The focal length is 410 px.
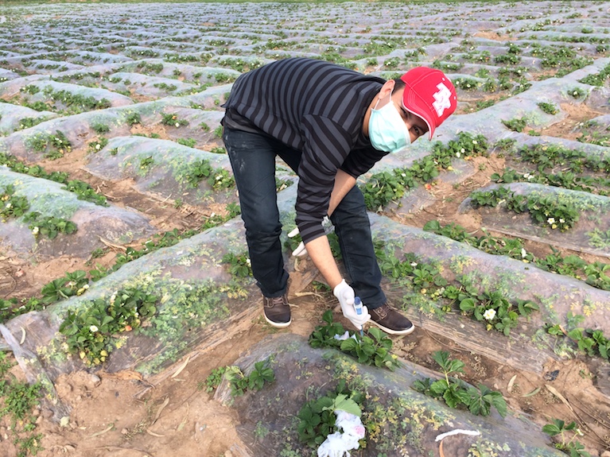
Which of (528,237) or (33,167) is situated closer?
(528,237)

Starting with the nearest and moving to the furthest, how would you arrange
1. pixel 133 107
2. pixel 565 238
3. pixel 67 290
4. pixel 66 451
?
pixel 66 451 < pixel 67 290 < pixel 565 238 < pixel 133 107

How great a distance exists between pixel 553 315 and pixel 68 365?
161 inches

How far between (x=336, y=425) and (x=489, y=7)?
89.3 feet

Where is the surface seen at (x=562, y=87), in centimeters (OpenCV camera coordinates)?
(586, -320, 927)

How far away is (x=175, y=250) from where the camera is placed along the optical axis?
4.23m

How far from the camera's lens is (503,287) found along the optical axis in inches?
150

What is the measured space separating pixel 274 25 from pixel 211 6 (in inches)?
620

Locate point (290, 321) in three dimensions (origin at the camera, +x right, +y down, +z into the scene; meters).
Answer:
(-0.13, 0.86, 3.79)

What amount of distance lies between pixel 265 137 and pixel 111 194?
455 centimetres

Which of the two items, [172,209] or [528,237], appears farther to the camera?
[172,209]

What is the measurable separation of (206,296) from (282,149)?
5.53 ft

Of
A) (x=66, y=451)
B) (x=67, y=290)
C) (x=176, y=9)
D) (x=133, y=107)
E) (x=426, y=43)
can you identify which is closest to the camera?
(x=66, y=451)

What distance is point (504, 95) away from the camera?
990 centimetres

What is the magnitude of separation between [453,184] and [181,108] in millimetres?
6391

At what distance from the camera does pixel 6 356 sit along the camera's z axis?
3.27 meters

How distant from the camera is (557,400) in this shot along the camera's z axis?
3.10 metres

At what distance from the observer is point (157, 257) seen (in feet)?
13.6

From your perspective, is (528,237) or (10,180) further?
(10,180)

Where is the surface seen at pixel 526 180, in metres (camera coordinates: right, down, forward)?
(3.27, -0.70, 6.01)

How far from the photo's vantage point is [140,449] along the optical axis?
112 inches

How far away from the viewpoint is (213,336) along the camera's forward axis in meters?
3.75

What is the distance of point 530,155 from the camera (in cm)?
663
